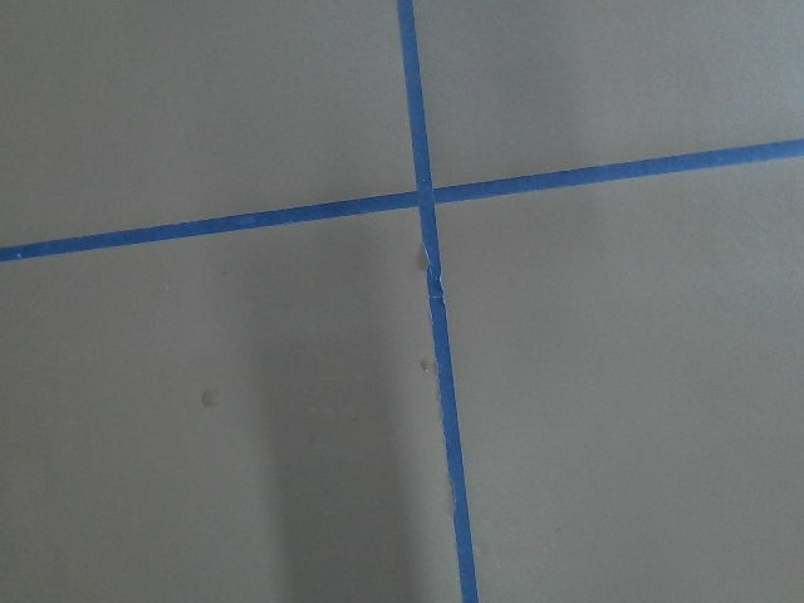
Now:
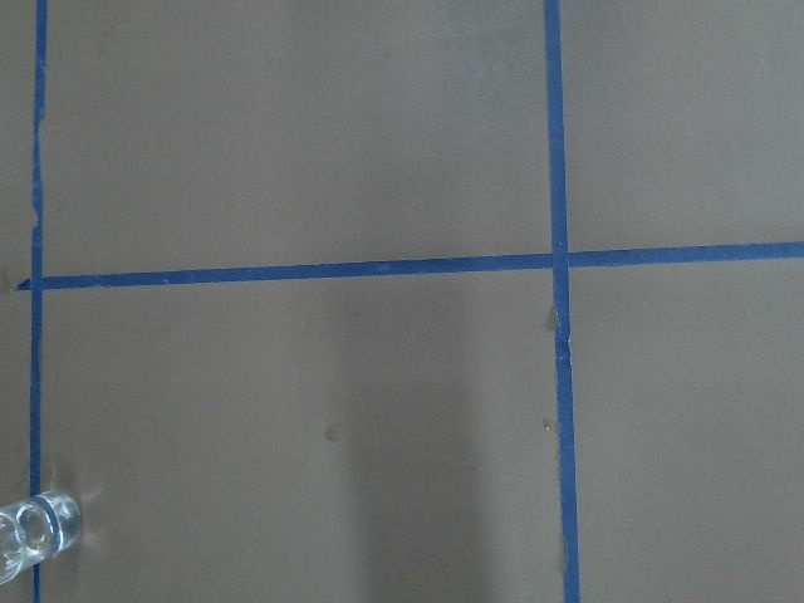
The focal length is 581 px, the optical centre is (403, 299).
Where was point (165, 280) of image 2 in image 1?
[18, 255]
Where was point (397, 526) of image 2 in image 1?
[284, 487]
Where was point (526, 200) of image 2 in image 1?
[387, 138]
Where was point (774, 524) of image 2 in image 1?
[653, 442]
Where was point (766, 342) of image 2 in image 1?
[632, 262]
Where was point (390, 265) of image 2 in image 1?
[253, 218]
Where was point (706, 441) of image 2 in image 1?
[582, 366]
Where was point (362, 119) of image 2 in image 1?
[212, 67]
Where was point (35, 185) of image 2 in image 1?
out of view
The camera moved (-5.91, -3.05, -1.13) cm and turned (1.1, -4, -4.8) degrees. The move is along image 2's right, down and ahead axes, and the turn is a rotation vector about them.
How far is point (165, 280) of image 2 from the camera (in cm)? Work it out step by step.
Same point in image 1: (18, 255)
Lens distortion: small
Without the rotation = (18, 255) rotated by (-1.1, 4, 4.8) degrees = (79, 239)
Disparity in x = 79 - 165 = -86 px
Pixels from centre = 79 - 403 = -324 px
Depth = (focal length × move right - pixels from centre × move ahead) / disparity = (581 × (-5.91) - (-324) × (-1.13)) / (-86) = (-3433.71 - 366.12) / (-86) = -3799.83 / (-86) = 44.2 cm
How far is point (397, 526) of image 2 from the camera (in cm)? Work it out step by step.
Same point in image 1: (284, 487)
Lens distortion: small
Without the rotation = (284, 487) rotated by (-1.1, 4, 4.8) degrees = (309, 488)
Disparity in x = 309 - 397 = -88 px
Pixels from centre = 309 - 403 = -94 px
Depth = (focal length × move right - pixels from centre × move ahead) / disparity = (581 × (-5.91) - (-94) × (-1.13)) / (-88) = (-3433.71 - 106.22) / (-88) = -3539.93 / (-88) = 40.2 cm
